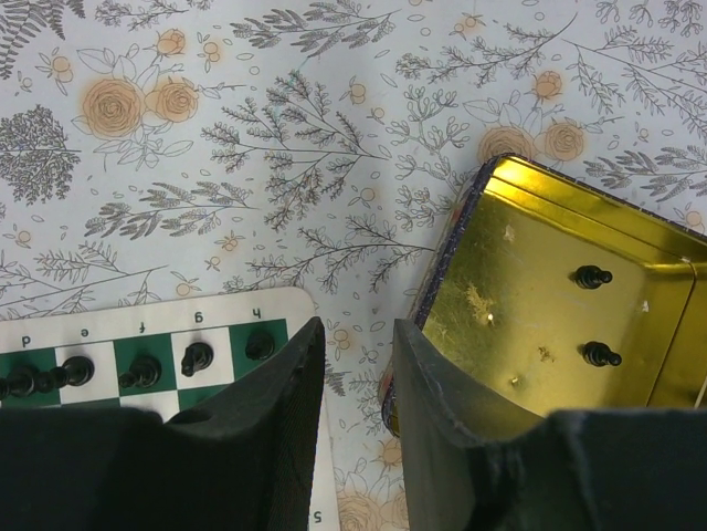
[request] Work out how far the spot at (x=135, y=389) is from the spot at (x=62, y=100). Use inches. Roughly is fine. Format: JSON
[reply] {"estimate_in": 8}
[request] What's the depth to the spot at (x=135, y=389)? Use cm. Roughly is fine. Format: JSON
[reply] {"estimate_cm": 31}
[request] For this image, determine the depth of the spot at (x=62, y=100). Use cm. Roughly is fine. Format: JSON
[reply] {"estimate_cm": 31}
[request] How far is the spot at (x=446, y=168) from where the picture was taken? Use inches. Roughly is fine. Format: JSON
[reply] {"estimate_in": 12}
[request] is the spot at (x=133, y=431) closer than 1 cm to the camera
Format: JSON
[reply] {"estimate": false}
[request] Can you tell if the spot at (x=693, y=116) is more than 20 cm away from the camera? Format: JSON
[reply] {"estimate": true}
